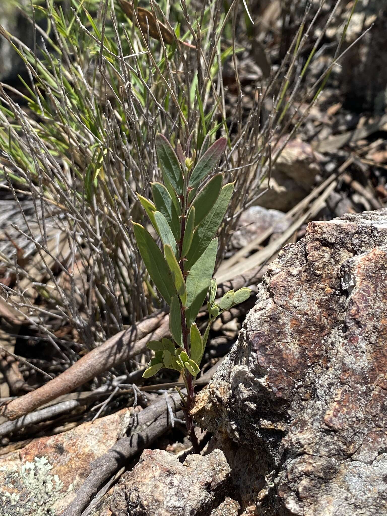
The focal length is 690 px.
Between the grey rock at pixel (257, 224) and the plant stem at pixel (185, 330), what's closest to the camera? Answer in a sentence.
Between the plant stem at pixel (185, 330) and the grey rock at pixel (257, 224), the nearer to the camera turns out to be the plant stem.
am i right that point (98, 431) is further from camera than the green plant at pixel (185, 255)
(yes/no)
Yes
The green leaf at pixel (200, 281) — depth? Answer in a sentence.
In camera coordinates, the green leaf at pixel (200, 281) has a depth of 34.9 cm.
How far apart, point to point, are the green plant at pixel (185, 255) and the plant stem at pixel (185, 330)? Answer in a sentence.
The direct distance between the green plant at pixel (185, 255) and the plant stem at pixel (185, 330) works out to 4.3 cm.
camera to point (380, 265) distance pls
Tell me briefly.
Looking through the camera, point (380, 265) is about 31.3 cm away.
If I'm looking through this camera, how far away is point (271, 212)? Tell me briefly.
Point (271, 212) lies at roughly 60.8 cm from the camera.
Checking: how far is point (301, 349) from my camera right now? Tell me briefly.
Point (301, 349) appears at a camera distance of 31.5 cm.
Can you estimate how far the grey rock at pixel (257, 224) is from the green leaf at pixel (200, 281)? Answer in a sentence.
The segment joining the green leaf at pixel (200, 281) and the grey rock at pixel (257, 224) has a length of 25.0 cm.
